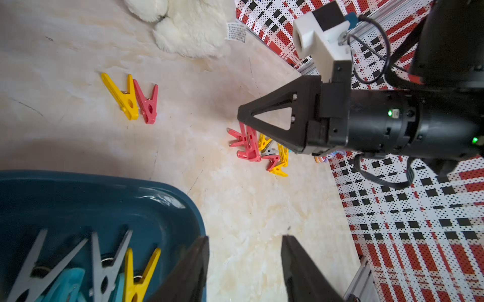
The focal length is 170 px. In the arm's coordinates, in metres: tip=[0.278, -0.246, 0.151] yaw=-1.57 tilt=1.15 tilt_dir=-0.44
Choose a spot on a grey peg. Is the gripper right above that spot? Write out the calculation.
Grey peg: at (108, 272)
Spot straight below the gripper: (159, 247)
Gap right in the picture ≈ -0.040 m
Gap up in the picture ≈ -0.017 m
Picture right, in the arm's axes = (cos(yaw), sin(yaw)) = (cos(-1.57), sin(-1.57)) = (0.001, -1.000)
Picture up, in the arm's axes = (-sin(yaw), cos(yaw)) = (1.000, 0.001)
Move = gap right × picture right + gap up × picture up = -0.040 × (0.001, -1.000) + (-0.017) × (1.000, 0.001) = (-0.017, 0.040) m
New position = tip + move = (0.278, -0.246) + (-0.017, 0.040) = (0.261, -0.206) m
Length of the move = √((-0.017)² + 0.040²) = 0.043 m
Lined up (within 0.02 m)? 0.043 ≥ 0.02, so no
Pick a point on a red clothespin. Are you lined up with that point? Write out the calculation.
Red clothespin: at (147, 104)
Spot straight below the gripper: (159, 247)
Gap right in the picture ≈ -0.052 m
Gap up in the picture ≈ 0.148 m
Picture right, in the arm's axes = (cos(yaw), sin(yaw)) = (cos(-1.57), sin(-1.57)) = (0.001, -1.000)
Picture up, in the arm's axes = (-sin(yaw), cos(yaw)) = (1.000, 0.001)
Move = gap right × picture right + gap up × picture up = -0.052 × (0.001, -1.000) + 0.148 × (1.000, 0.001) = (0.148, 0.052) m
New position = tip + move = (0.278, -0.246) + (0.148, 0.052) = (0.426, -0.194) m
Length of the move = √(0.148² + 0.052²) = 0.157 m
Lined up (within 0.02 m)? 0.157 ≥ 0.02, so no
